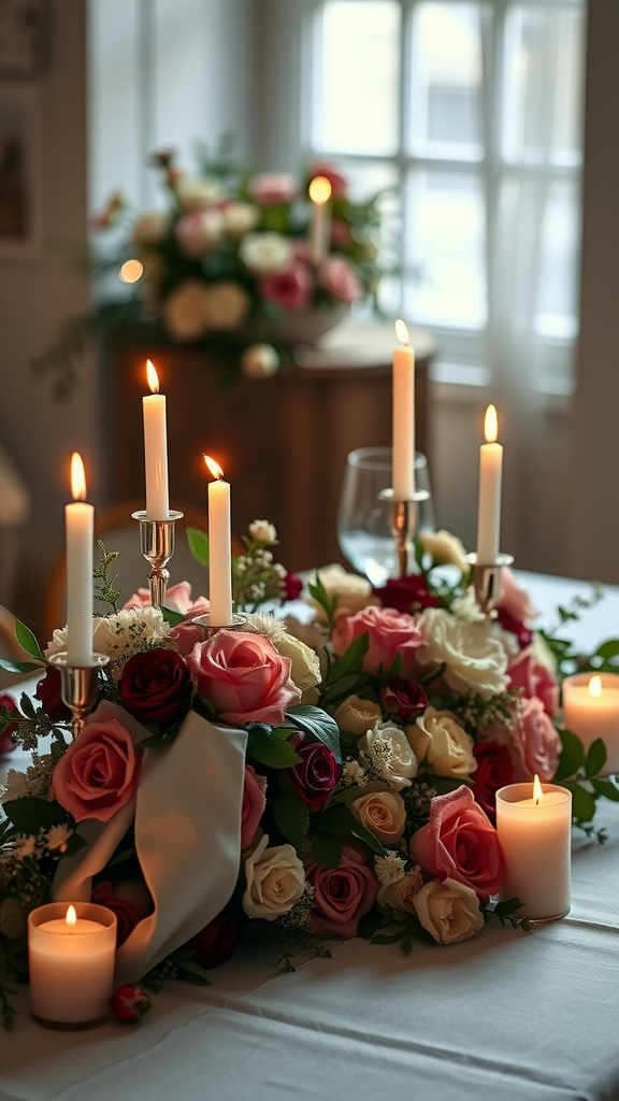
Question: is the spot at pixel (x=25, y=56) behind the silver candlestick holder seen at (x=158, y=551) depth-wise
Return a boolean.
Answer: true

Question: Does the camera see the wine glass from a shorter distance than the wooden cabinet? Return a boolean.
Answer: true

Question: Distance from camera to the background flower arrangement seen at (x=226, y=266) minus distance to the white pillar candle seen at (x=78, y=568): what is it, in cm? Reply in plain English.
Answer: Around 173 cm, I think.

Question: How far is the spot at pixel (x=276, y=921) from where the picture was taken, in cm? Reply in plain English.
Answer: The depth is 201 cm.

Question: Give me the range from the camera to the spot at pixel (x=125, y=537). Use cm. Reply in plain English.
Answer: It's roughly 290 cm from the lens.

Question: Is the gap between the camera and the spot at pixel (x=406, y=735) smaller than 160 cm? Return a boolean.
Answer: false

